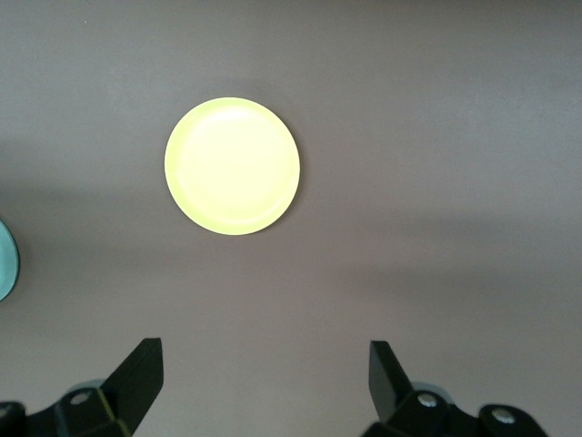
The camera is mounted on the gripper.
Query: What's the lateral misalignment of the yellow plate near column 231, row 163 relative to the jaws (inches)? Roughly is fine.
Result: 3 left
Query: If the gripper moves 7 in in the direction it points, is it still short of the yellow plate, or not?
Result: yes
Query: vertical offset of the yellow plate from the tool axis in the tool frame (inches)? Roughly is fine.
Result: 4 up
